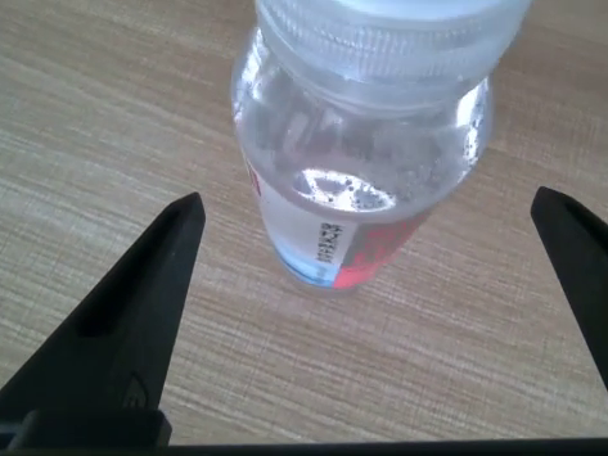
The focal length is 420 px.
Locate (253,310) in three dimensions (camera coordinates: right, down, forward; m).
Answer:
(-0.027, 0.045, 0.235)

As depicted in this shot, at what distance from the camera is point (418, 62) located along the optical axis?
60 mm

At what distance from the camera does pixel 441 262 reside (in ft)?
0.801

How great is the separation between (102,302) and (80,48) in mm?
258

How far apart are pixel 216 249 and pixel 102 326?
0.163 m

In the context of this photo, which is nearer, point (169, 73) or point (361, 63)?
point (361, 63)

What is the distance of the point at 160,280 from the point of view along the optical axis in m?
0.093

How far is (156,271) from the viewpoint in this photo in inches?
3.66

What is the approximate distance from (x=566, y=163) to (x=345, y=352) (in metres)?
0.189

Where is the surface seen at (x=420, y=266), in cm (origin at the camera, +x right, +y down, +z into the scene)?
(6.9, 2.2, 24.3)

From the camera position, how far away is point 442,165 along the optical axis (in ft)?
0.270

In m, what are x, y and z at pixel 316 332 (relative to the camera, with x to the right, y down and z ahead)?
(0.007, 0.057, 0.232)

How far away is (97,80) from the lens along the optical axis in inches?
10.75

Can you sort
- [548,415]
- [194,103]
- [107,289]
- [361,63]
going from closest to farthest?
[361,63], [107,289], [548,415], [194,103]

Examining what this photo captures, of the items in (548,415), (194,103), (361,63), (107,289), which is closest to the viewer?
(361,63)

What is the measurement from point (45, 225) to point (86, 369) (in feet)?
0.680

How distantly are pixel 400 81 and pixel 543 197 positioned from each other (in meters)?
0.074

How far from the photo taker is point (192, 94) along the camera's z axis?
27.2 centimetres

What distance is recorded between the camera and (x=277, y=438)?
211 millimetres

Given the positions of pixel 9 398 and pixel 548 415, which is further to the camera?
pixel 548 415

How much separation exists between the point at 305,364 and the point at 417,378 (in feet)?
0.202

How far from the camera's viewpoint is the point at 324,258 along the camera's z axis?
0.421 feet

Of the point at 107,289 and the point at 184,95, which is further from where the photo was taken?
the point at 184,95
